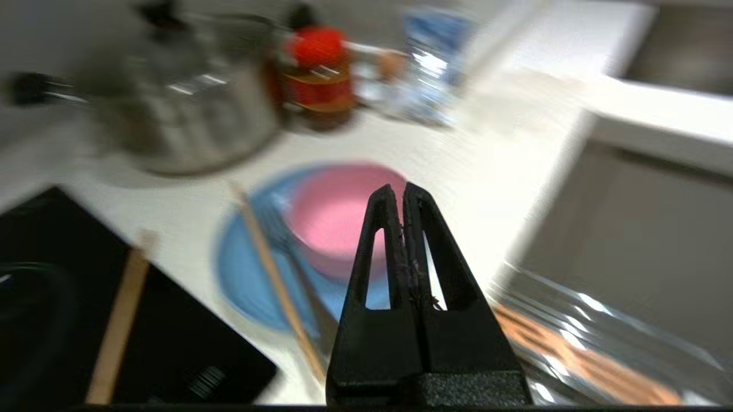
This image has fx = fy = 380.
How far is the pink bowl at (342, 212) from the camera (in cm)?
33.8
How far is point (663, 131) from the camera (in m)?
0.444
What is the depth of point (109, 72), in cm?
41.9
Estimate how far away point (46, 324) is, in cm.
32.3
